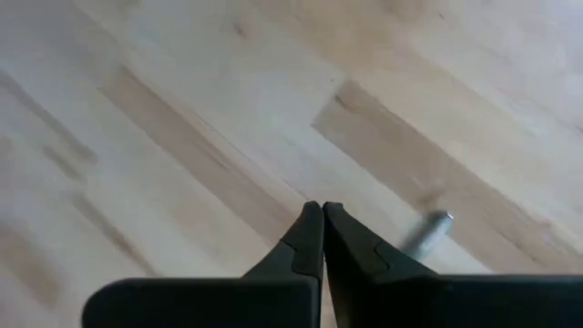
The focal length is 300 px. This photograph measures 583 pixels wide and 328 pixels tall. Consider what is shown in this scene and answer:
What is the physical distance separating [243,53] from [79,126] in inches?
5.95

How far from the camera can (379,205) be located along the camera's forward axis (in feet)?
0.667

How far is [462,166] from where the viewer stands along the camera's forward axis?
195 millimetres

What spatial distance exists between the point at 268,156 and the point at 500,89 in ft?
0.534

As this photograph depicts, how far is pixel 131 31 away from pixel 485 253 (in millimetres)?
310

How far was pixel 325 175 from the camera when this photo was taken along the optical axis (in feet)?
0.687

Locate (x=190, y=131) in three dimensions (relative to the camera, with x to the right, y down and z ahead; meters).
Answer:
(-0.081, -0.025, 0.226)

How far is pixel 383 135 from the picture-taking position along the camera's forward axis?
204 mm

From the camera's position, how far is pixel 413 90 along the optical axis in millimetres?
201

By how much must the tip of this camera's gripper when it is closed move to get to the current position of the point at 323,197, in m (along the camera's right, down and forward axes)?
(0.009, 0.005, 0.100)

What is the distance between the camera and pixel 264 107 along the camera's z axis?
0.217 metres

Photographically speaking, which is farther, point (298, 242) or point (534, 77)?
point (534, 77)

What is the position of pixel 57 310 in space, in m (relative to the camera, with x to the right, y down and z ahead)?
(-0.199, 0.121, 0.243)

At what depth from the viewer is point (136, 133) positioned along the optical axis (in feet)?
0.766

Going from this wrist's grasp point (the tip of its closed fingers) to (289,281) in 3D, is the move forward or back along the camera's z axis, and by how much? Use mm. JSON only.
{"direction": "back", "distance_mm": 74}

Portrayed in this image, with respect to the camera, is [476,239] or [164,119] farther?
[164,119]

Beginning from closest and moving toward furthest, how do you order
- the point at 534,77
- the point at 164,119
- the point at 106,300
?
1. the point at 106,300
2. the point at 534,77
3. the point at 164,119

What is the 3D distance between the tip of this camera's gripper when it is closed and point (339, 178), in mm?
101

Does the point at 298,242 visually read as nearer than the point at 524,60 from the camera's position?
Yes

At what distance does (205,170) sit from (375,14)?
0.549ft

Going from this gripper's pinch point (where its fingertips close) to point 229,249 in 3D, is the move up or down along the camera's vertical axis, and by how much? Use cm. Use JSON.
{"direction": "down", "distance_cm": 4.5}

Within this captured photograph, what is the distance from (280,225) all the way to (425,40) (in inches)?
6.45

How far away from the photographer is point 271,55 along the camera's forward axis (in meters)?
0.217

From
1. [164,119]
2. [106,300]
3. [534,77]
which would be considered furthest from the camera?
[164,119]

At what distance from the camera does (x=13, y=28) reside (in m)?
0.254

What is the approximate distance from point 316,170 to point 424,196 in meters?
0.075

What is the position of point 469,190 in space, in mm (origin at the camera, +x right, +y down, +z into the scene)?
(115, 18, 194)
